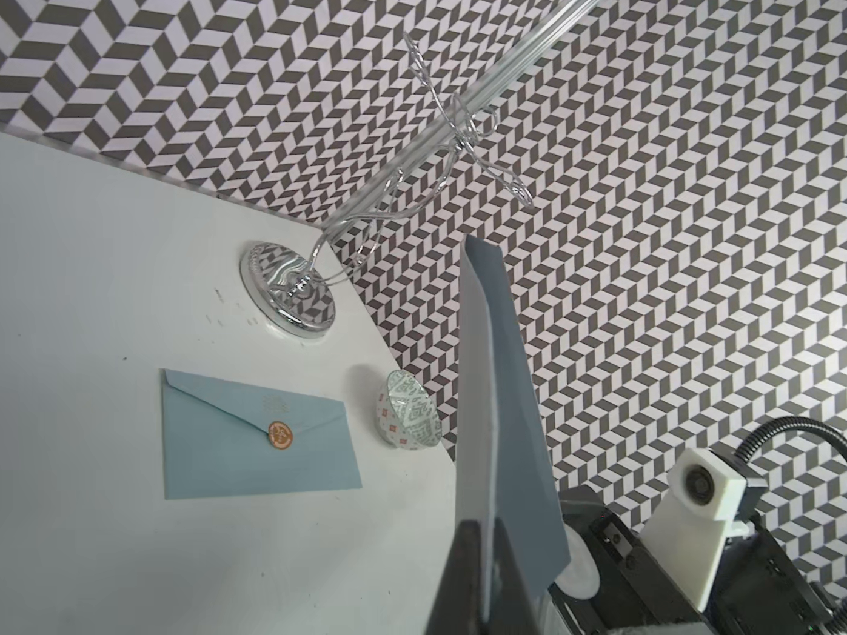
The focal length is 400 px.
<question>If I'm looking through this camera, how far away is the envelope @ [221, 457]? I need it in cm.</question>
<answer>37.0</answer>
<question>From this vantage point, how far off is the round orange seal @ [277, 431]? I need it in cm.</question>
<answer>43.7</answer>
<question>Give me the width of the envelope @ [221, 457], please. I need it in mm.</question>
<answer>106</answer>
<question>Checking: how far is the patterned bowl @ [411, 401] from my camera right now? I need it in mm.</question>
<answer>625</answer>
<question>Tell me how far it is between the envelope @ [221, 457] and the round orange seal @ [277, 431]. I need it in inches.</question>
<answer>2.8</answer>
